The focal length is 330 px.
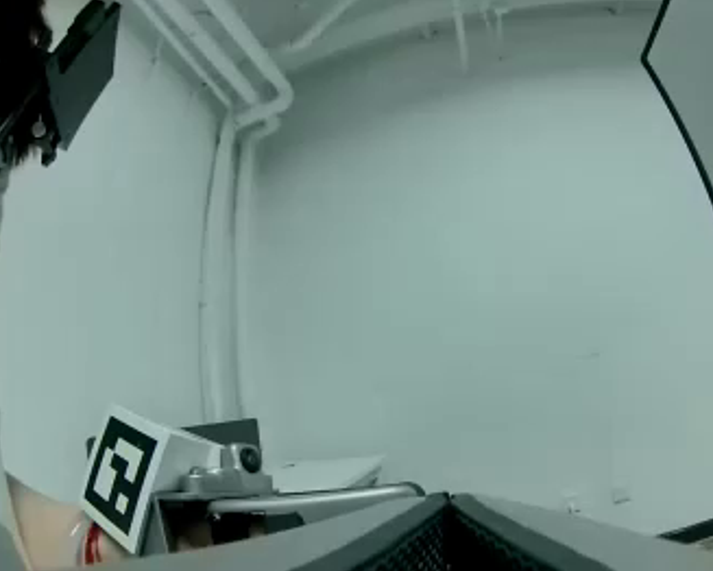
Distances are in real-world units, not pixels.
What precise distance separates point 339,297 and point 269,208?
90.1 centimetres

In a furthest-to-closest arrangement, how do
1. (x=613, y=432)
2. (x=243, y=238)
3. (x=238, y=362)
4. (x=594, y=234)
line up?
(x=243, y=238) → (x=238, y=362) → (x=594, y=234) → (x=613, y=432)

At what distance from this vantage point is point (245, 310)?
6.658 feet

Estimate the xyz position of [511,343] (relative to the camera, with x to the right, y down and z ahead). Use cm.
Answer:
(76.2, 28.3, 149.5)

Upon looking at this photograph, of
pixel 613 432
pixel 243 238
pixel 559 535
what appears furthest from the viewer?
pixel 243 238

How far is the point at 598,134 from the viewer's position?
159.7cm

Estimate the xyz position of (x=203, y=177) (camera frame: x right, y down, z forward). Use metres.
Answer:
(-1.015, -0.708, 2.163)

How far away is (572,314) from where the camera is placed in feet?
4.605

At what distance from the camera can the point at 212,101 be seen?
221.8 cm

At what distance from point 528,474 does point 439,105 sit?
2.302 meters

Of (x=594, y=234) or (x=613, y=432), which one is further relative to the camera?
(x=594, y=234)

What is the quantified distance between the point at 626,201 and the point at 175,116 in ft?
8.934

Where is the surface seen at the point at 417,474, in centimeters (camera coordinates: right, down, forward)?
(27.9, 97.4, 152.0)

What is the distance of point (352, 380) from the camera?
5.860ft

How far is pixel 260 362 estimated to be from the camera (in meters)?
2.041

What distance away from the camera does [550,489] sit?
123.2 cm

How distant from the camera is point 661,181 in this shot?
4.501ft

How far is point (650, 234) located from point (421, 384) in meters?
1.519

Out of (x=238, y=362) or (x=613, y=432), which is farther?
(x=238, y=362)

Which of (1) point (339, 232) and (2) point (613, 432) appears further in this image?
(1) point (339, 232)

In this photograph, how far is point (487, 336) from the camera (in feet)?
5.093

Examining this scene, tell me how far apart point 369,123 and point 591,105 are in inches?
58.74

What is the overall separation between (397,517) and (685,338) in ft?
6.371
